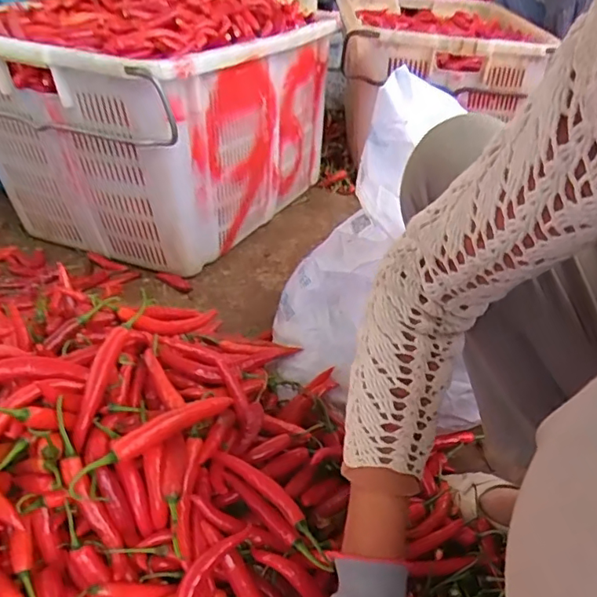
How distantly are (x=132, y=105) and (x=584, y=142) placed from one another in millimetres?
725

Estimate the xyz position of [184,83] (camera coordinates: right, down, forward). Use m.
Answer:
(-0.144, -0.280, 0.859)

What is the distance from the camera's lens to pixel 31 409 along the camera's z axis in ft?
1.605

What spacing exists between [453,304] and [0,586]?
0.459m

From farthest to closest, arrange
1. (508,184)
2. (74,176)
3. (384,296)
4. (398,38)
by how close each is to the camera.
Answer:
1. (398,38)
2. (74,176)
3. (384,296)
4. (508,184)

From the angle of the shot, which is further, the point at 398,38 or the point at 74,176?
the point at 398,38

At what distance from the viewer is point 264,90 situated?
1.078 meters

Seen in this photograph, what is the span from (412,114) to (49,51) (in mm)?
509

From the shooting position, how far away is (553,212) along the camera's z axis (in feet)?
0.895

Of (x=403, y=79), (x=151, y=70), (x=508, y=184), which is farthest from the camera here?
(x=151, y=70)

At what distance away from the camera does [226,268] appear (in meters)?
1.074

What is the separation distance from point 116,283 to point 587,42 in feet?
2.915

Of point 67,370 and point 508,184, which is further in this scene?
point 67,370

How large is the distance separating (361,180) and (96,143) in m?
0.441

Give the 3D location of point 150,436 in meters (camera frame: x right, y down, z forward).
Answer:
(-0.125, 0.126, 0.472)

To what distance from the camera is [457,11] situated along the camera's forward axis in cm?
170.4

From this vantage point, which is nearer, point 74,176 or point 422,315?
point 422,315

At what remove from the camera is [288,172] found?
4.085 ft

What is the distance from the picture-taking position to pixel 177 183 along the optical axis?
93.9 centimetres

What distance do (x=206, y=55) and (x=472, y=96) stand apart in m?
0.660

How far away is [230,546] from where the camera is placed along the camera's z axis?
1.441 feet

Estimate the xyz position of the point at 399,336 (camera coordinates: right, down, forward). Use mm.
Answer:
(73, 30, 367)

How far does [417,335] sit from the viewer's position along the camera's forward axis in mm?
367
